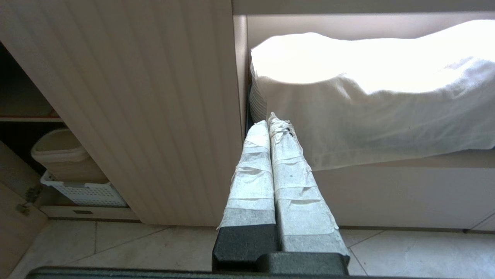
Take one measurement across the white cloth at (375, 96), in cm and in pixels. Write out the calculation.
Actual size ≈ 33.2 cm
Edges: (371, 39), (380, 161)
Apparent size = sqrt((380 - 371)^2 + (161 - 39)^2) = 122 px
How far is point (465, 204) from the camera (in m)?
0.747
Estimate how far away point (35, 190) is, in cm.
90.8
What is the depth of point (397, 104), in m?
0.559
